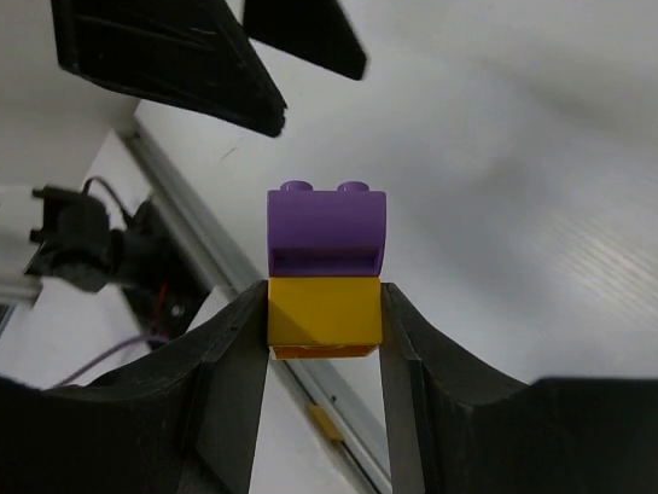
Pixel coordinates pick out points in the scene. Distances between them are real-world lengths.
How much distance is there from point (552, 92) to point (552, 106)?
1.1 centimetres

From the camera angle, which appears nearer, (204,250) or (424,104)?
(424,104)

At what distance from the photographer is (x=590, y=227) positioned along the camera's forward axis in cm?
28.0

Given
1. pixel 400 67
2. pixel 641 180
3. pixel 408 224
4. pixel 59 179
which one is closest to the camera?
pixel 641 180

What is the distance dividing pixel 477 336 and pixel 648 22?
225mm

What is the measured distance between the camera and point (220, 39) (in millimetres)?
162

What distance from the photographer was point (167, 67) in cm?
17.4

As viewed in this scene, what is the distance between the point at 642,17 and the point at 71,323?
740mm

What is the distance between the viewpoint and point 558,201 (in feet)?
0.967

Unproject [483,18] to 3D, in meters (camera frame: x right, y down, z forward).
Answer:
(0.120, -0.178, 0.358)

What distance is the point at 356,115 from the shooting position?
0.422 m

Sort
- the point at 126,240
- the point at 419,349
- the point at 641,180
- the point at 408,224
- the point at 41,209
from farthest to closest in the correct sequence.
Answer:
the point at 126,240 > the point at 41,209 > the point at 408,224 > the point at 641,180 > the point at 419,349

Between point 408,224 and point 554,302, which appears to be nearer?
point 554,302

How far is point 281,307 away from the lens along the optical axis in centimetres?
12.9

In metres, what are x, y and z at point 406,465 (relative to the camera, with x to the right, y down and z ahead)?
(0.013, 0.036, 0.079)

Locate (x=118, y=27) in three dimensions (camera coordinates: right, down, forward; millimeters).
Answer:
(-75, -79, 168)

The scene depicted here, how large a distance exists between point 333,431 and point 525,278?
186 millimetres

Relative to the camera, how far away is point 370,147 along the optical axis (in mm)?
403

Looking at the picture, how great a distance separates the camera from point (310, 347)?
13.4 centimetres

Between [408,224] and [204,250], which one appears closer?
[408,224]

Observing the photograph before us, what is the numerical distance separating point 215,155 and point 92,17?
39.1 centimetres

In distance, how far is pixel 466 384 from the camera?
0.071 metres

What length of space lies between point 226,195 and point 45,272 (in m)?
0.188
